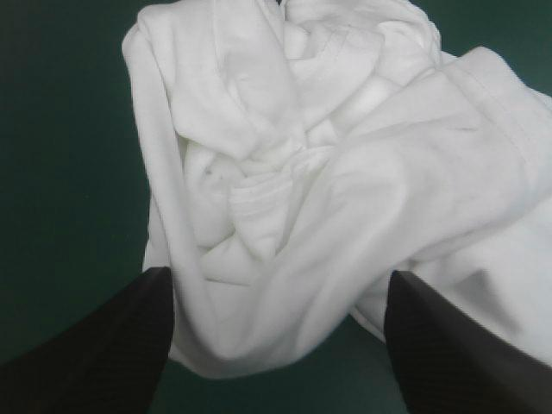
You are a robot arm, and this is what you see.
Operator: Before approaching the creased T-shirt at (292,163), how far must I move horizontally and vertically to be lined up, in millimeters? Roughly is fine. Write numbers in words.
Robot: right: five millimetres; up: twenty-six millimetres
